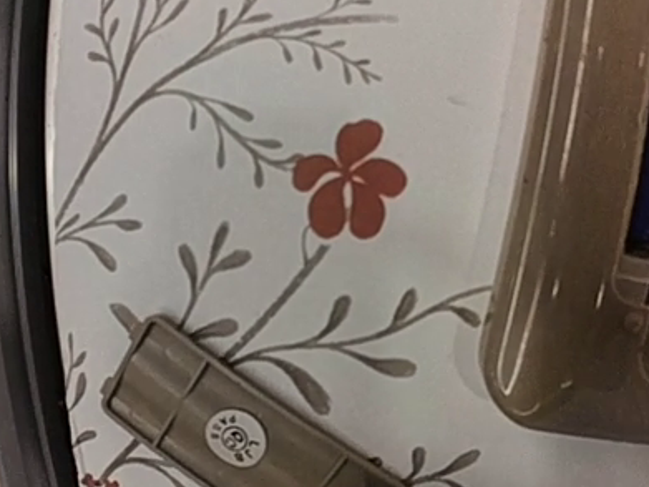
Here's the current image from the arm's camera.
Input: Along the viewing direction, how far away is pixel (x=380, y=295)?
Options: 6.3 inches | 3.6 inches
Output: 3.6 inches
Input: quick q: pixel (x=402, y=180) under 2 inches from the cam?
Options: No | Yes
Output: No
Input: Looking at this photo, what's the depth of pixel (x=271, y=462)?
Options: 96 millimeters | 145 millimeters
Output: 96 millimeters
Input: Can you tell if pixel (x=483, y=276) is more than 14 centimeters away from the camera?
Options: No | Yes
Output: No
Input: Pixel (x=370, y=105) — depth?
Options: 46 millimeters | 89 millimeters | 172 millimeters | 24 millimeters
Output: 89 millimeters
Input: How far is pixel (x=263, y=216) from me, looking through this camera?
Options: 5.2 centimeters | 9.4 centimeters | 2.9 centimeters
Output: 9.4 centimeters
